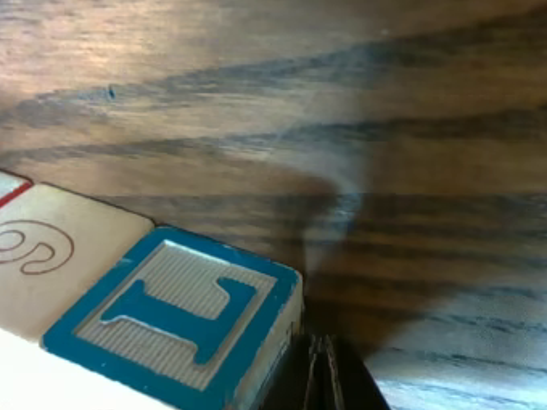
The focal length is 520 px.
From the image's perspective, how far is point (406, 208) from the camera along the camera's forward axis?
74 mm

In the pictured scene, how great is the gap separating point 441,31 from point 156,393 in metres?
0.059

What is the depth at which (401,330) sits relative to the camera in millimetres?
88

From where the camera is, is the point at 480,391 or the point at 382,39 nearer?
the point at 382,39

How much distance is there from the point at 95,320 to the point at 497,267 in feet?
0.196

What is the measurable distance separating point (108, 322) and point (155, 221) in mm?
24

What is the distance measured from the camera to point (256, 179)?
0.275 ft

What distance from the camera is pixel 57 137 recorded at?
100 mm

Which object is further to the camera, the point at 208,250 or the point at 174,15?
the point at 208,250

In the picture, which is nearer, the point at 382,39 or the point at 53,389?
the point at 382,39

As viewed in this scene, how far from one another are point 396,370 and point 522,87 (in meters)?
0.057

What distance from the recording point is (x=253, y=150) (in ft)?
0.265

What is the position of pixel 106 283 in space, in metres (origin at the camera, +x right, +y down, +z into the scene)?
(-0.027, 0.013, 0.087)

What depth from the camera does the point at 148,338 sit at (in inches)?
3.12

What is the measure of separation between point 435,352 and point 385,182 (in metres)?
0.034

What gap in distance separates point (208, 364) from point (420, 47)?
5.1cm

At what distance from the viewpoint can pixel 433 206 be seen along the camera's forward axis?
0.236ft

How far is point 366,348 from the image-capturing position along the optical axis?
0.095 meters

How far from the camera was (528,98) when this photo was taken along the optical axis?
0.190ft

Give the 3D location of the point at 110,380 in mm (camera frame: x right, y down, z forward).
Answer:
(-22, 24, 74)

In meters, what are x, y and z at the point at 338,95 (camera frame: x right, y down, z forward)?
(0.009, -0.015, 0.069)
